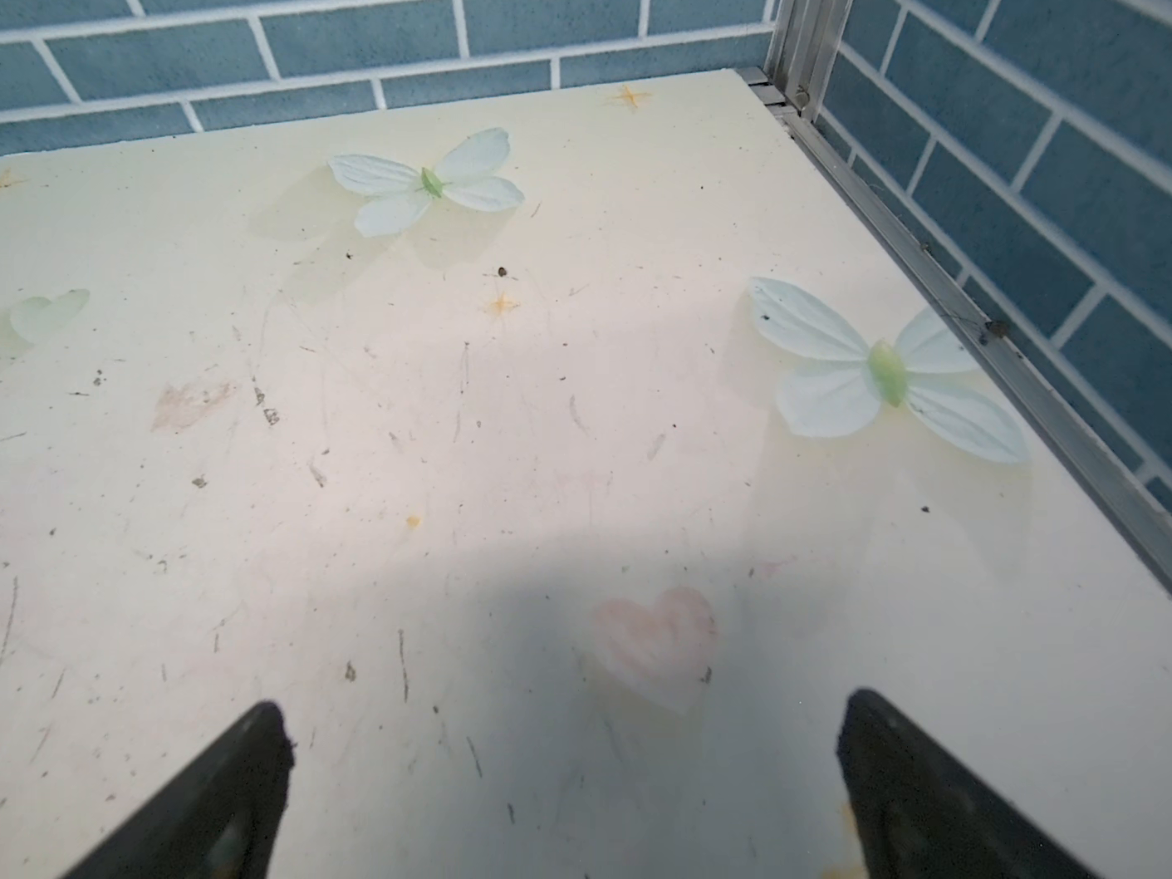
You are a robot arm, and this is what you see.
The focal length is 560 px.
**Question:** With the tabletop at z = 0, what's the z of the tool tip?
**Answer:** 6.4 cm.

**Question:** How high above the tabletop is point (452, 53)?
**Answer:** 1.6 cm.

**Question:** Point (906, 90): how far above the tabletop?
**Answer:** 1.6 cm.

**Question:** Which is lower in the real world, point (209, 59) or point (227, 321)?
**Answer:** Point (227, 321).

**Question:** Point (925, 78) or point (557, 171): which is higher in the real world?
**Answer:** Point (925, 78).

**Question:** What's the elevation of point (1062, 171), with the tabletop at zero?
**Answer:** 2.8 cm.

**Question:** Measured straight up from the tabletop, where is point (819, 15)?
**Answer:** 2.7 cm.

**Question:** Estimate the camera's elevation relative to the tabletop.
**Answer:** 16.9 cm.

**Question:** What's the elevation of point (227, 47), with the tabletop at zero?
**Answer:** 3.2 cm.

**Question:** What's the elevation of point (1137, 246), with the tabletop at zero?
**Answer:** 2.3 cm.

